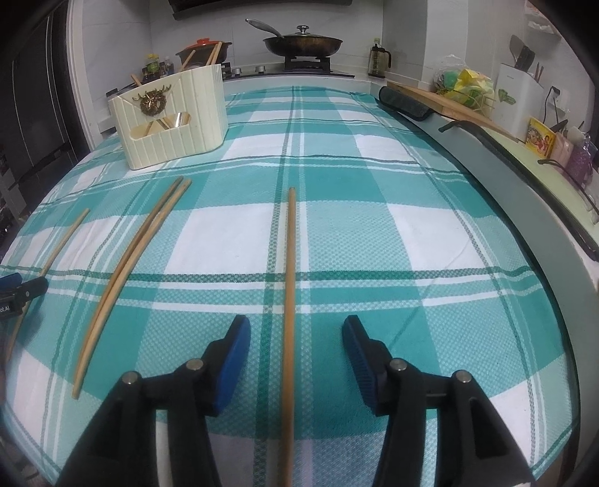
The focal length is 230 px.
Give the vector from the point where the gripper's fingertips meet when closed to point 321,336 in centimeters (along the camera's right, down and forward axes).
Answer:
(1.3, 0.4, -1.3)

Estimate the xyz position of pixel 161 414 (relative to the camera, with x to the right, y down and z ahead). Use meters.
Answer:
(-0.069, 0.080, 0.084)

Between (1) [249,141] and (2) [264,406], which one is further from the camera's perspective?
(1) [249,141]

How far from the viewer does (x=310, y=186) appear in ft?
0.68

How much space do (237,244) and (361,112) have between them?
42.8 centimetres

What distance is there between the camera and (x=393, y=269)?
0.471ft

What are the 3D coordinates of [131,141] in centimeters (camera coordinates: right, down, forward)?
(-22.5, -16.2, 22.5)

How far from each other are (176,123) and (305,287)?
0.27 meters

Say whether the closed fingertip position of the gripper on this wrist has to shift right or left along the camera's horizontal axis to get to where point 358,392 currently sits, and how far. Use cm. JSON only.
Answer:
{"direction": "right", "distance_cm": 3.0}

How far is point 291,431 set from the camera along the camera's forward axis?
0.08m

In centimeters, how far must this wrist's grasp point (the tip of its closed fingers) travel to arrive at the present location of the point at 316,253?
4.9

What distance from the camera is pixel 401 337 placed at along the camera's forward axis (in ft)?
0.37

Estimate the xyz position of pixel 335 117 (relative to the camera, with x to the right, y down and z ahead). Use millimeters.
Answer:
(76, -266, 368)

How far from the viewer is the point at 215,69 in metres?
0.22

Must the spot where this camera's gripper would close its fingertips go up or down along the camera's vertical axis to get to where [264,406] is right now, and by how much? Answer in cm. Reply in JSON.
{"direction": "down", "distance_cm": 3.3}

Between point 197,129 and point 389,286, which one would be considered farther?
point 197,129

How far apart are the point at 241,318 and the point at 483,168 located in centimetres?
30.5

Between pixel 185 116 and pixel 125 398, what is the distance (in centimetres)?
29.9

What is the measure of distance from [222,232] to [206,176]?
0.325ft

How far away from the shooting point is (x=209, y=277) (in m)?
0.14

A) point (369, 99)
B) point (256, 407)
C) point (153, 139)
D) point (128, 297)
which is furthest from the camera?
point (369, 99)

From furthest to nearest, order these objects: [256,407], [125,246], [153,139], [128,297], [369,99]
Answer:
[369,99] → [153,139] → [125,246] → [128,297] → [256,407]

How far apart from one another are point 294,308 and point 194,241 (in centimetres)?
9.3

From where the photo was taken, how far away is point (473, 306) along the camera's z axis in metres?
0.12

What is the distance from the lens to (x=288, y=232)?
0.547 ft

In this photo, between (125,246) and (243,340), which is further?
(125,246)

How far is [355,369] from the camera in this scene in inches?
3.52
